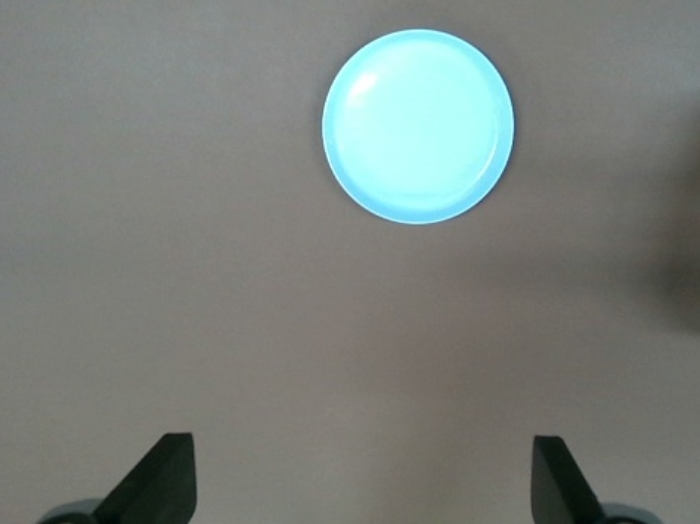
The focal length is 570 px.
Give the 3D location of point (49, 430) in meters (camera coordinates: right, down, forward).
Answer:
(-0.355, 0.200, 0.712)

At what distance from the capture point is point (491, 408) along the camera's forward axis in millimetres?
636

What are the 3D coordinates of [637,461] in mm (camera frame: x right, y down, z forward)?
(330, 229, 632)

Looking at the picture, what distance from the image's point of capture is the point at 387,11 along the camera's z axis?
54.2 cm

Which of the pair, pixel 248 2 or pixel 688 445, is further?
pixel 688 445

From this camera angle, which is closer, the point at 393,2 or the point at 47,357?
the point at 393,2

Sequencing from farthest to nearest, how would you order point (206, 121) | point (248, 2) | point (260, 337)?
point (260, 337)
point (206, 121)
point (248, 2)

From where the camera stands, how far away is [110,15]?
1.890 feet

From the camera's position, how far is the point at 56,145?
618mm

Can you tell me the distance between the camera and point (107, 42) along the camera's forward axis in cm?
58.3

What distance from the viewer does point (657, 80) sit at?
526 mm

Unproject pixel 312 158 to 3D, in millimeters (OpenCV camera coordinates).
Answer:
(-37, -106, 588)

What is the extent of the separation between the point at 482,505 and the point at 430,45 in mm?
520

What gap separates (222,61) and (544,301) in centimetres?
41.2

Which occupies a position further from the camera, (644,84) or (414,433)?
(414,433)

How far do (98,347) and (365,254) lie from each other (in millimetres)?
326

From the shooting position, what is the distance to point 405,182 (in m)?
0.576

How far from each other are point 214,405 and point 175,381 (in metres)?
0.053

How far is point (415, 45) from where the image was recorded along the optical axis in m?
0.538

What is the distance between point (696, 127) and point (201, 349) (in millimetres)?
571

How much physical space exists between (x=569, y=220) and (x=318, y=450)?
38.6 centimetres

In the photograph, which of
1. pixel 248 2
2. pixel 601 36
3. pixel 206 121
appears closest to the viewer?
pixel 601 36

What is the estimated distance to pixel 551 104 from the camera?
21.44 inches
